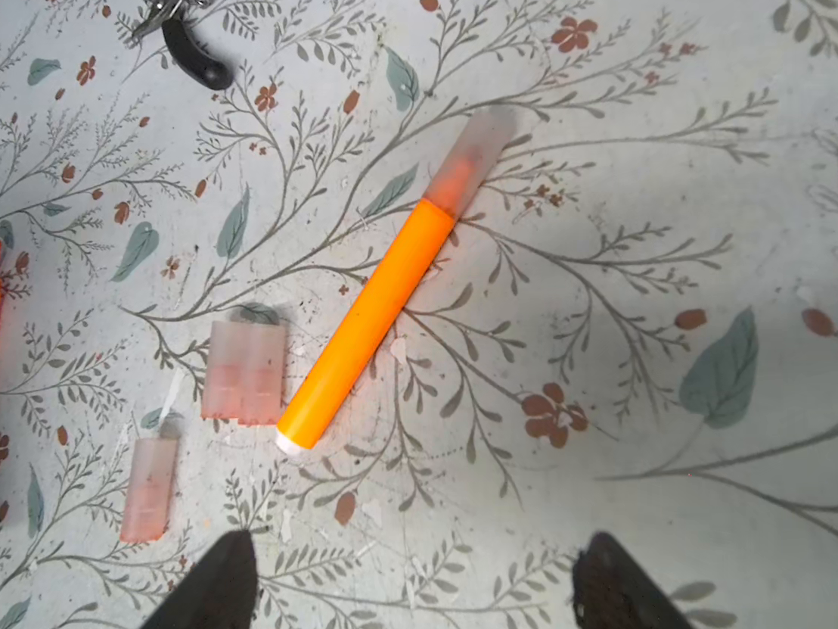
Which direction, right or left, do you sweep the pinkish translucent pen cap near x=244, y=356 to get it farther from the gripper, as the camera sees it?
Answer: left
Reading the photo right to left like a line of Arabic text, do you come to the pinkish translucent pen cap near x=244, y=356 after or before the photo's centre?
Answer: after
